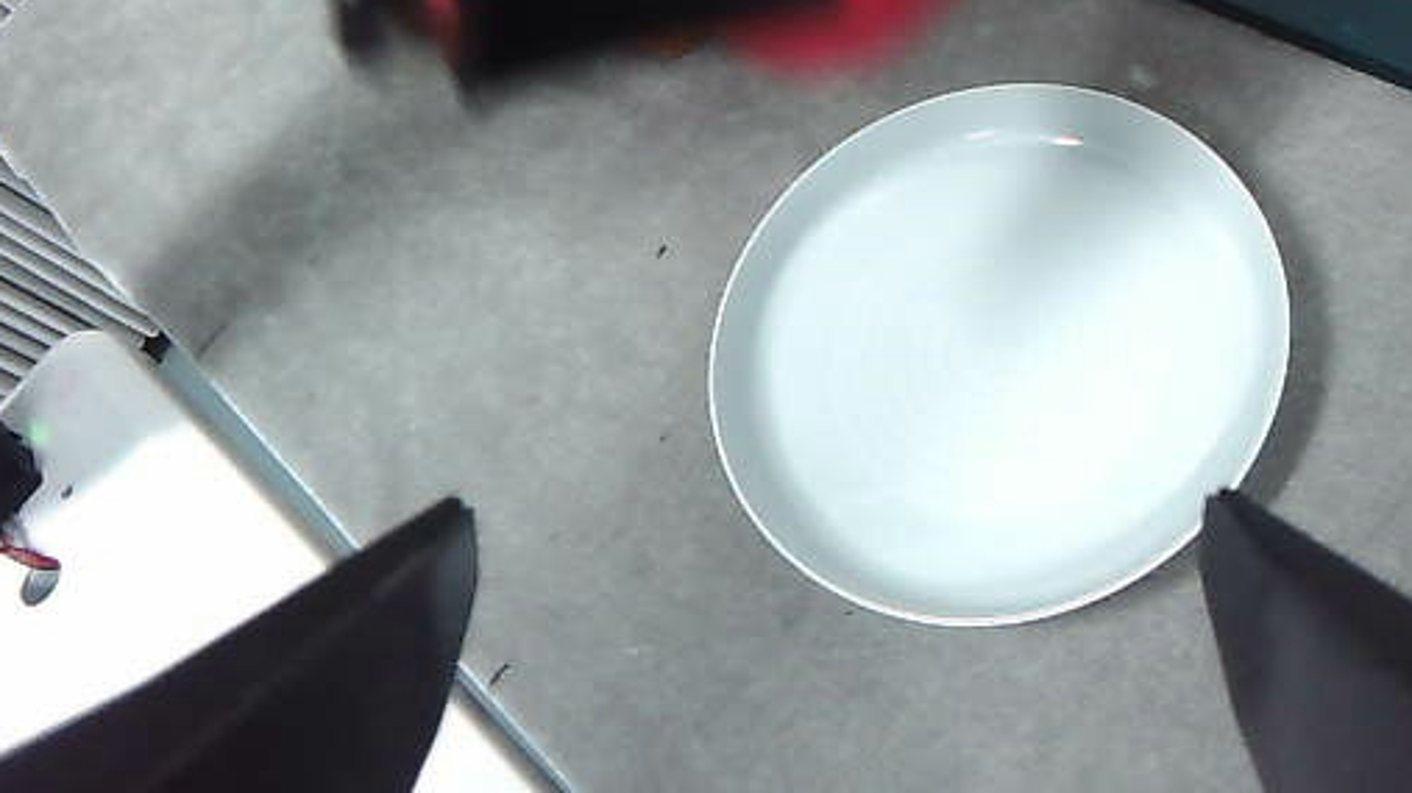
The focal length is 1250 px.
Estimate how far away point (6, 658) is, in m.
0.49
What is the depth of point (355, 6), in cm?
32.8
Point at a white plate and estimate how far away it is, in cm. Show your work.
Location: (998, 346)
Endpoints: (711, 356), (1285, 356)
Apparent span = 1285 − 711 = 574 px
Real span ≈ 18.2 cm
Depth = focal length × real span ÷ apparent span = 1250 × 18.2 ÷ 574 = 39.6 cm
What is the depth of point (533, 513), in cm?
43.9
